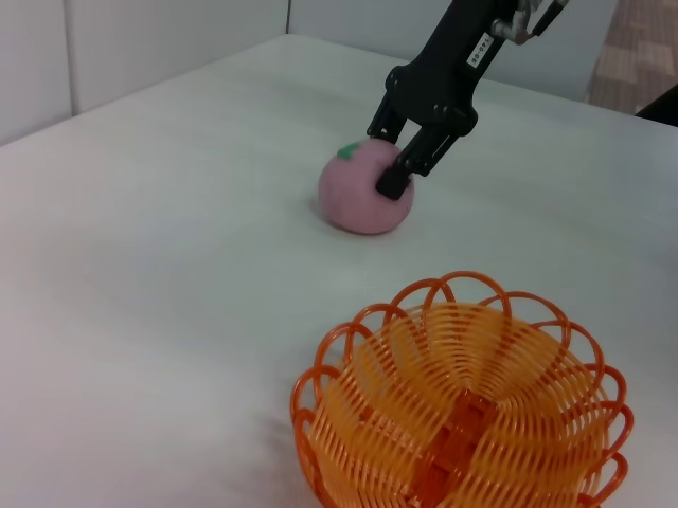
- lens-to-pixel x=577, y=159 distance: 59.5 cm
- viewer distance to pixel x=303, y=110: 61.1 cm
- pixel x=482, y=33 to pixel x=303, y=110 straight line: 26.8 cm
- nearer item, pixel x=117, y=369 vs pixel x=482, y=33: Pixel x=117, y=369
- camera depth of pixel x=641, y=354: 36.4 cm
- line length pixel x=460, y=253 to pixel x=577, y=159: 23.3 cm
- far object pixel x=460, y=253 vs pixel x=299, y=360: Pixel x=460, y=253
